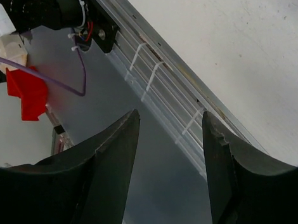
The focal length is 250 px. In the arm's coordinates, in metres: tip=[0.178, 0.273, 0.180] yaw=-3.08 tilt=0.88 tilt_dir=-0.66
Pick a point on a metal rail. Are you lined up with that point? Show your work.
Metal rail: at (162, 68)
Going straight down, the gripper lands at: (280, 63)
Error right in the image ≈ -0.189 m
Error up in the image ≈ -0.042 m
Image right, in the arm's axes = (cos(yaw), sin(yaw)) = (cos(-3.08), sin(-3.08)) = (-0.998, -0.062)
Image up, in the arm's axes = (-sin(yaw), cos(yaw)) = (0.062, -0.998)
Move = error right × image right + error up × image up = -0.189 × (-0.998, -0.062) + (-0.042) × (0.062, -0.998) = (0.186, 0.054) m
Target = tip + move = (0.178, 0.273) + (0.186, 0.054) = (0.364, 0.327) m
Length of the move = √(0.186² + 0.054²) = 0.194 m
Lined up (within 0.02 m)? 0.194 ≥ 0.02, so no
